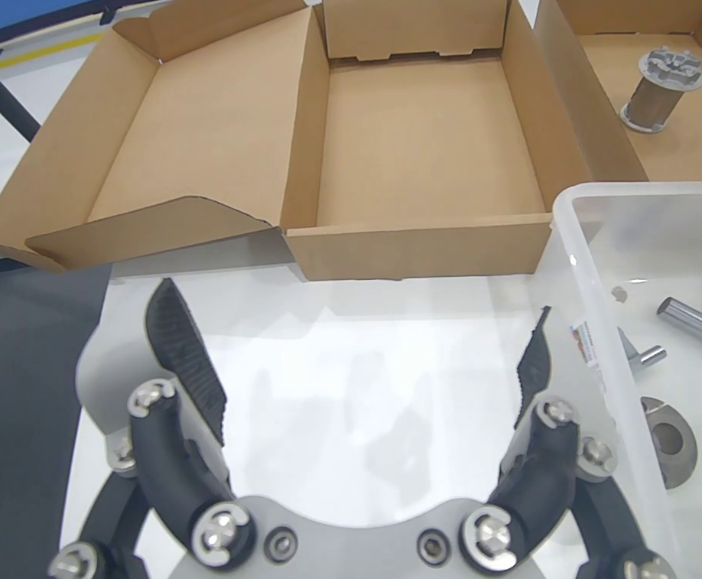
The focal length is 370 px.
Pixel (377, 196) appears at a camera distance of 0.344 m.
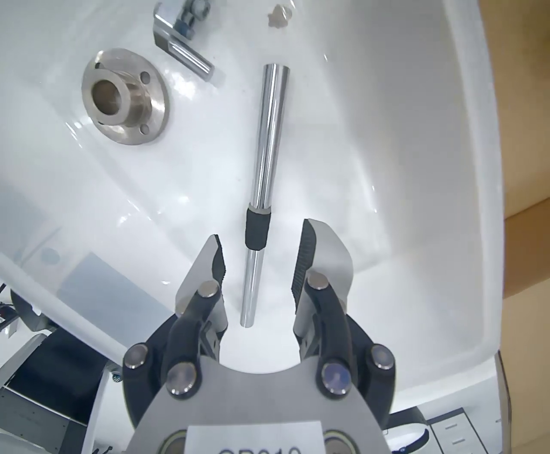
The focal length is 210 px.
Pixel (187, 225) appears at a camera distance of 0.189 m.
